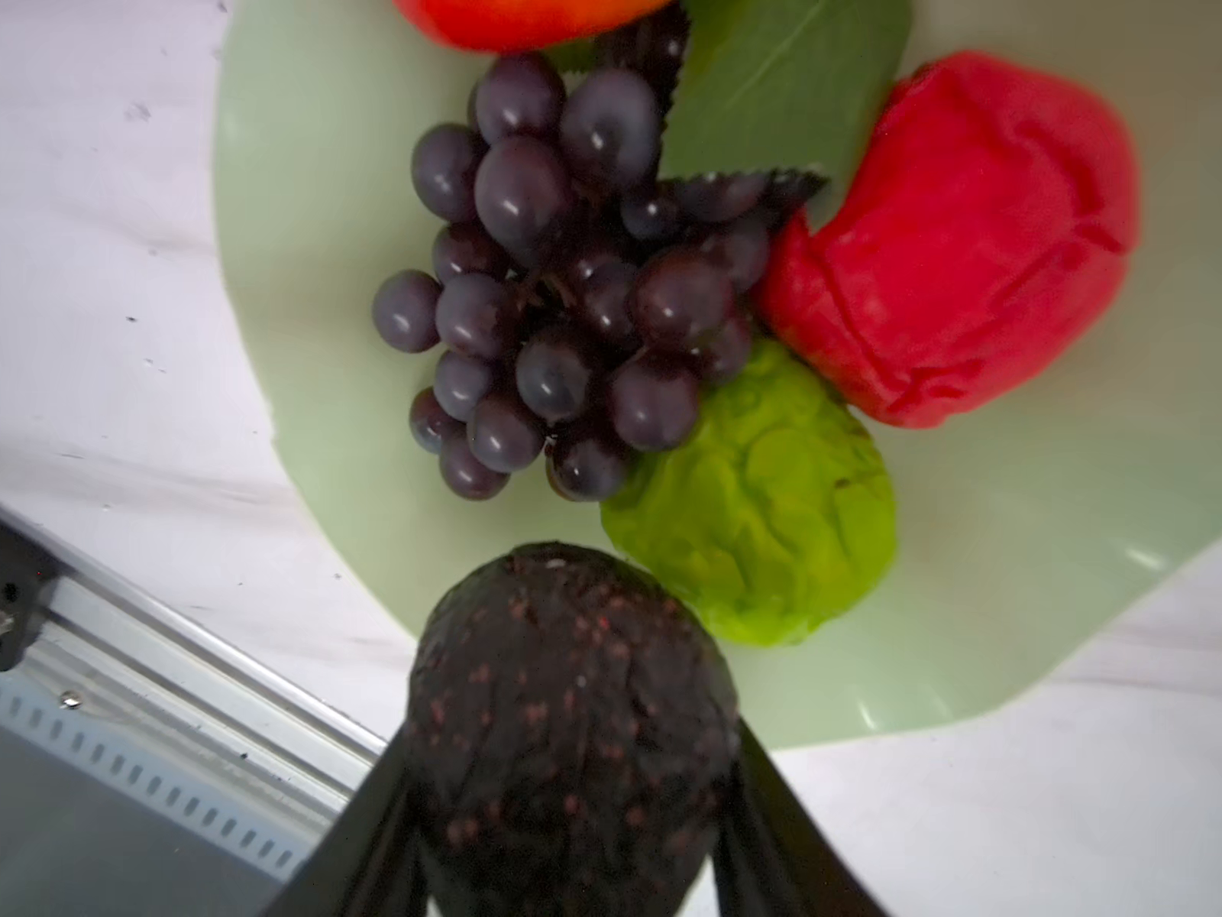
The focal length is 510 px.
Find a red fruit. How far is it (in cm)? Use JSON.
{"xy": [966, 265], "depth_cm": 9.3}
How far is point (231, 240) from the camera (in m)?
0.109
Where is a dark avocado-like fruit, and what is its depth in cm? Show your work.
Pixel: (574, 717)
Edges: (404, 730), (738, 730)
Apparent span = 738 - 404 = 334 px
Real span ≈ 4.6 cm
Depth = focal length × real span / apparent span = 510 × 4.6 / 334 = 7.0 cm
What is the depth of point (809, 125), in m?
0.087
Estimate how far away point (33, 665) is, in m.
0.245
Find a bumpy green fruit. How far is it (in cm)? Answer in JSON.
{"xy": [752, 517], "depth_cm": 10.5}
